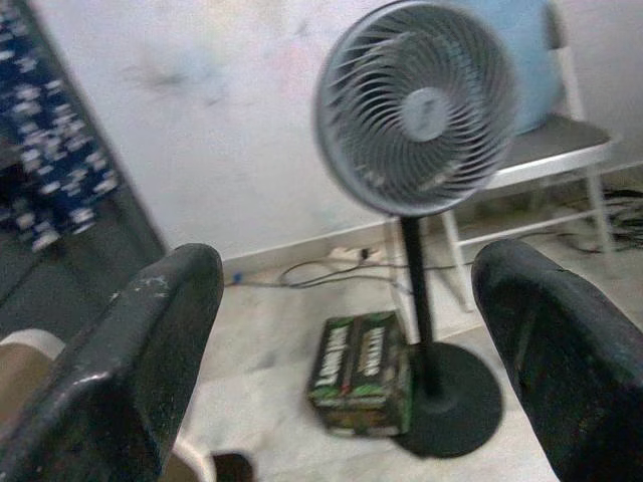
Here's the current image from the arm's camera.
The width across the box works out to 8.4 inches.
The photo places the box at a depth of 32.6 inches.
